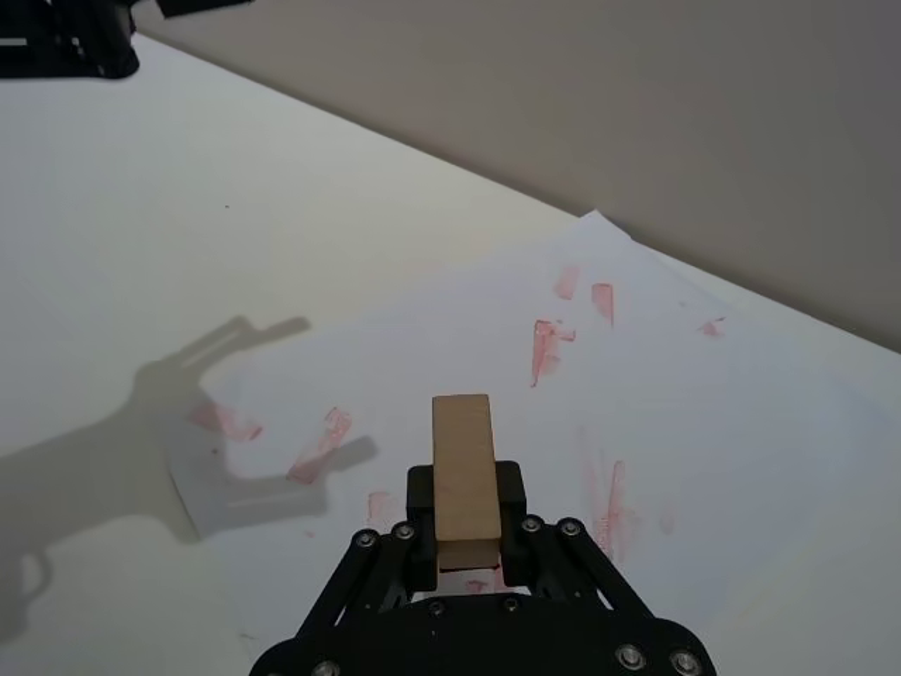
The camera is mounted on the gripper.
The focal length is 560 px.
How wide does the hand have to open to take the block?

about 1.7 centimeters

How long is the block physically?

about 5.0 centimeters

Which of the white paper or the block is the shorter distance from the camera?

the block

